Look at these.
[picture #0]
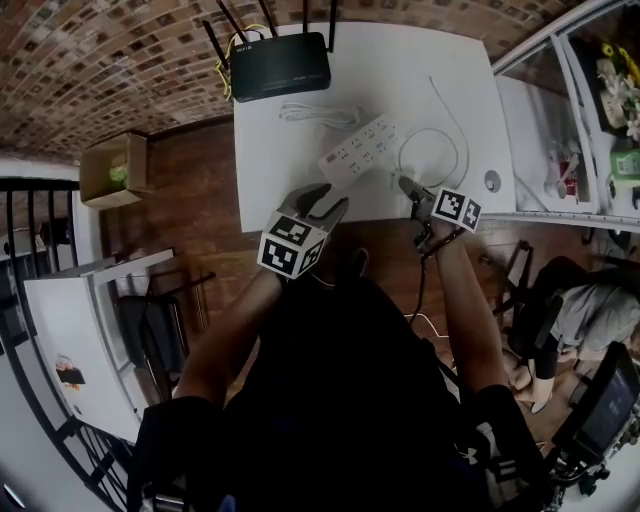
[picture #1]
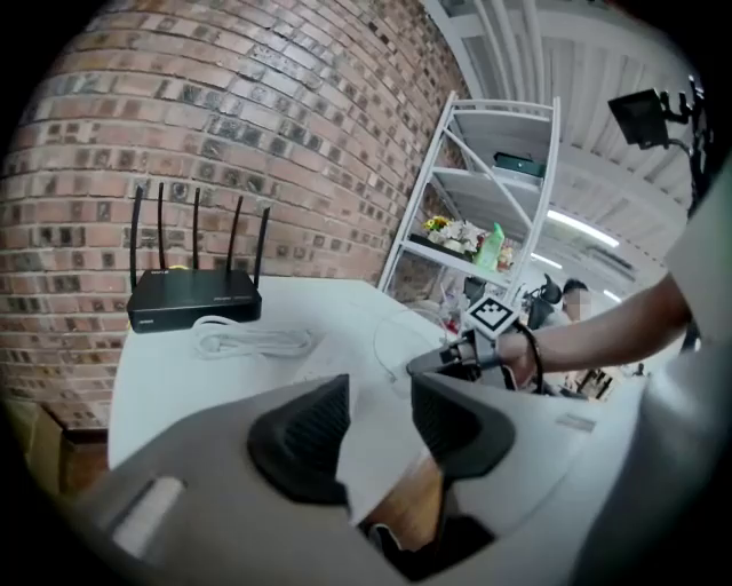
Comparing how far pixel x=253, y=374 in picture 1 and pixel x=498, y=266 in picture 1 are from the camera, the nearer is pixel x=253, y=374 in picture 1.
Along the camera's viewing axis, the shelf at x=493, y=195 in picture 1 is 27.0 inches out.
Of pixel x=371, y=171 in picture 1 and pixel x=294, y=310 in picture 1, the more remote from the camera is pixel x=371, y=171 in picture 1.
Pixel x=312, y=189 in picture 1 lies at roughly 19.4 inches from the camera.
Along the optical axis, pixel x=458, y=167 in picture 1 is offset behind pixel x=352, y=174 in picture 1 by 18.3 inches.
